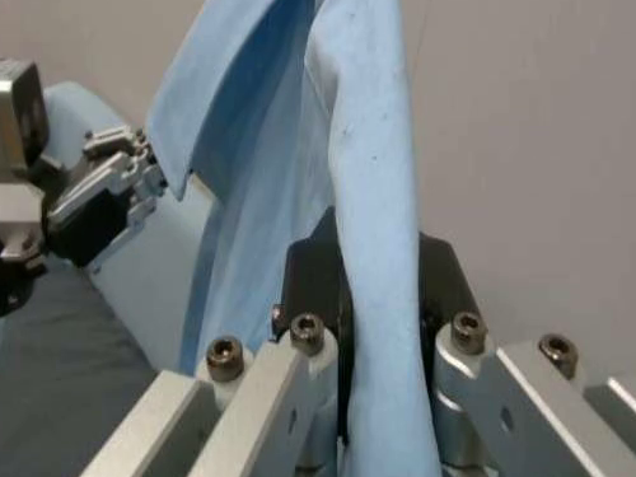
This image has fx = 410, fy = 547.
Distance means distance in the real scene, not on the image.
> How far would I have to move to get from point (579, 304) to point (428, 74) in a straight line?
My estimate is 0.318 m.
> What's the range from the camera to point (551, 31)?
Around 0.510 m.
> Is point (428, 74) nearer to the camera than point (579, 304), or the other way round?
point (579, 304)
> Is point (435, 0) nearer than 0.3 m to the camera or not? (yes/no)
no
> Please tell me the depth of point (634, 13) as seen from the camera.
Somewhere near 0.456 m.
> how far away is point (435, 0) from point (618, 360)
Somewhere around 0.436 m.
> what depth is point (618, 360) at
Depth: 0.502 m.
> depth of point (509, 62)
Roughly 0.546 m from the viewpoint.
